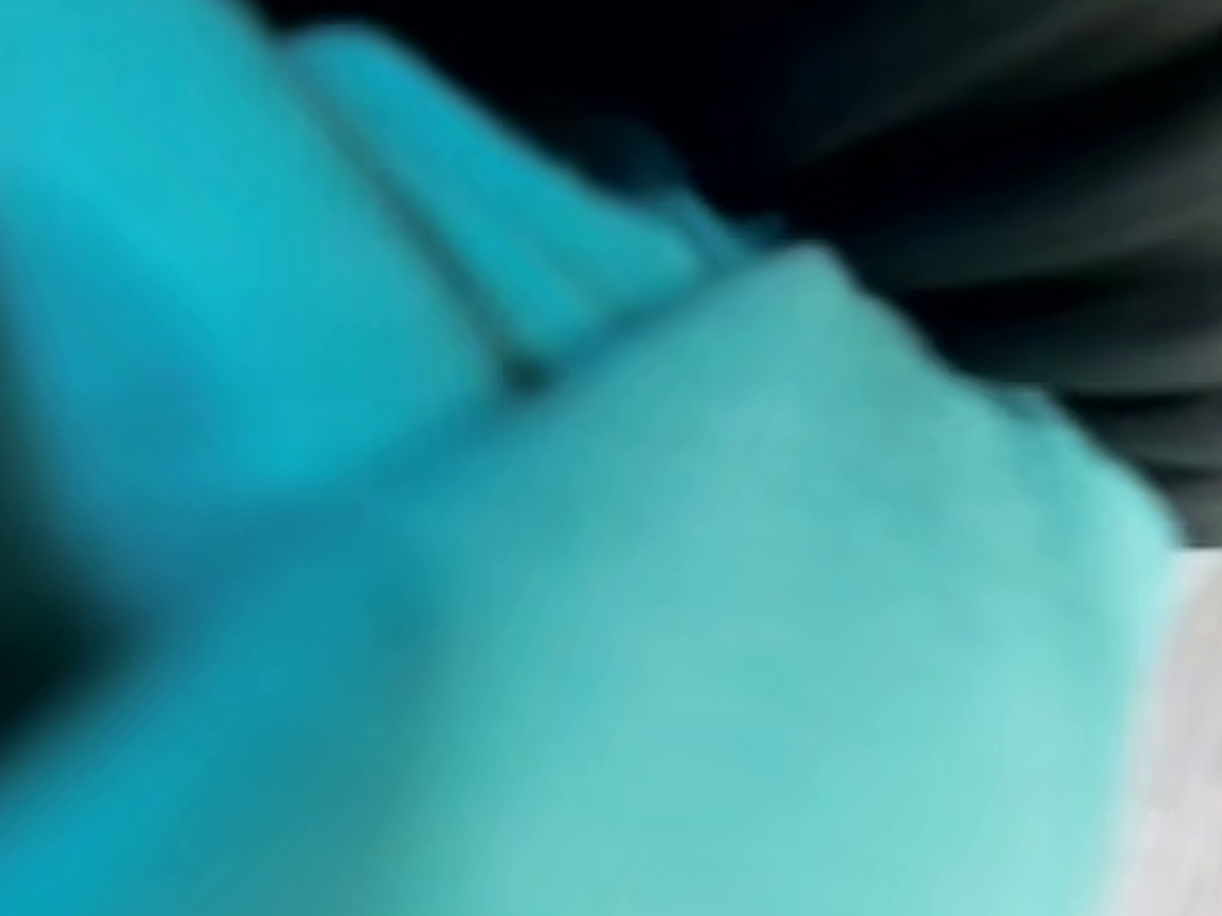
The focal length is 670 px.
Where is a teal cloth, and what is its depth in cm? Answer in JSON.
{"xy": [682, 684], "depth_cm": 6.3}
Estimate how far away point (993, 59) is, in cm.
6.2
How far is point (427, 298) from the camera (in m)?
0.068
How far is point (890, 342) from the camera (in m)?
0.089
